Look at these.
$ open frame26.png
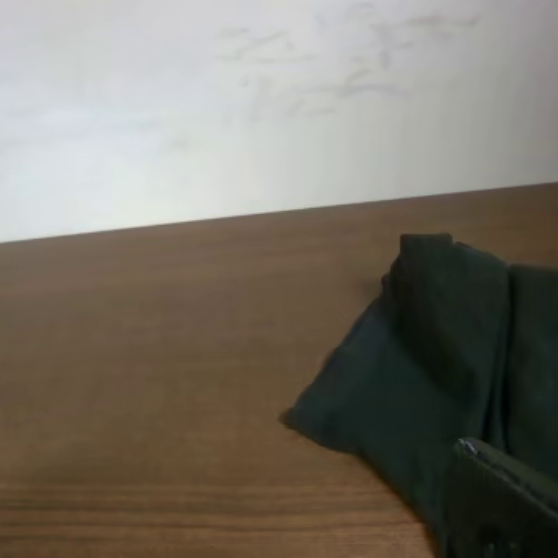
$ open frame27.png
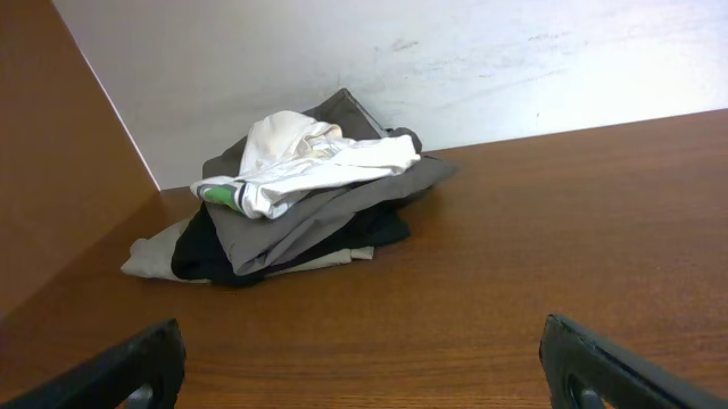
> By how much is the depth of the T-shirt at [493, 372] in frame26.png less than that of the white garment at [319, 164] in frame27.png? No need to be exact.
55 mm
